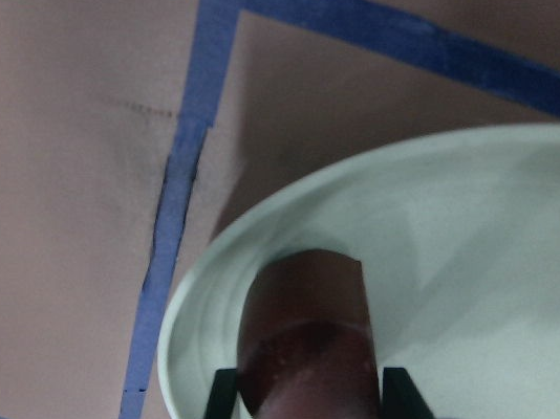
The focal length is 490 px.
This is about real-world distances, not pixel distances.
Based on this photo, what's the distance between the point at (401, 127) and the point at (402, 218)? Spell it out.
Three centimetres.

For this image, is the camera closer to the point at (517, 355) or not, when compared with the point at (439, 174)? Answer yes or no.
No.

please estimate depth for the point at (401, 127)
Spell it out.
Thirteen centimetres.

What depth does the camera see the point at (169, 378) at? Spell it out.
Sixteen centimetres.

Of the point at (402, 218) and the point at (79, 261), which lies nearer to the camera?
The point at (402, 218).

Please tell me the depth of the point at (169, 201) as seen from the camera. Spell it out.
Fifteen centimetres.

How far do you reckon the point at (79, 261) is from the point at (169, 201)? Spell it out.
Five centimetres.

